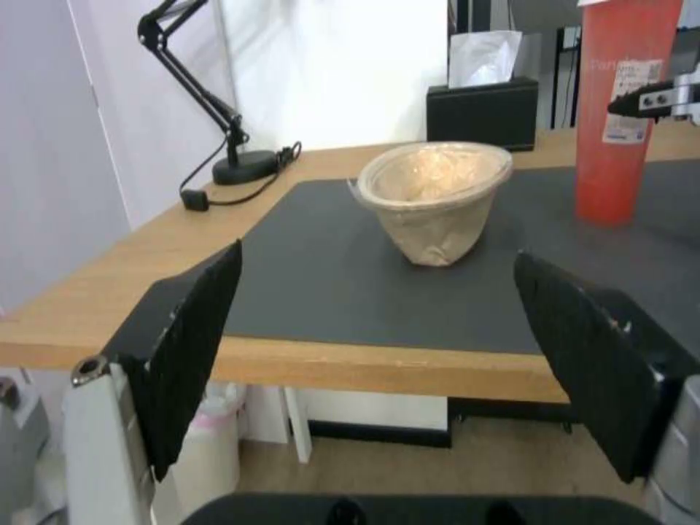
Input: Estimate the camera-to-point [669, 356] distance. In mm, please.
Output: Approx. 75 millimeters.
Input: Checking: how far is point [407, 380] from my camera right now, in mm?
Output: Approx. 280 millimeters.
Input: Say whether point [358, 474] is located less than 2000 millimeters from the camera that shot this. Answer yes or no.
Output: Yes.
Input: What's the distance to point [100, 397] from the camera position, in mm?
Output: Approx. 69 millimeters.
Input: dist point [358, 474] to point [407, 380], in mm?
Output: Approx. 957 millimeters.
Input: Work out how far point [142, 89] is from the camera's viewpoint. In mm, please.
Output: Approx. 923 millimeters.
